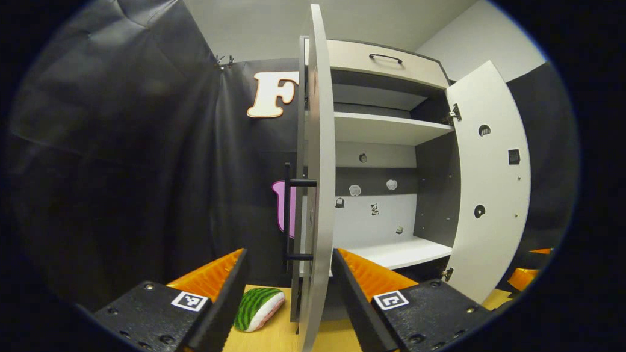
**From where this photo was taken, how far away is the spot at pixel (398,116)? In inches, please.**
About 29.5 inches from the camera.

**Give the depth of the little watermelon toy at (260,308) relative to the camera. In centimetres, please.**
Approximately 47.6 centimetres.

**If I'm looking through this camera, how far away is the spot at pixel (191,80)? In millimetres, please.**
About 532 millimetres.

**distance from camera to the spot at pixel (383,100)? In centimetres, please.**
Depth: 67.0 centimetres.

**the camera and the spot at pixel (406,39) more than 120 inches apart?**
nope

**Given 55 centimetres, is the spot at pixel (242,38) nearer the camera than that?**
nope

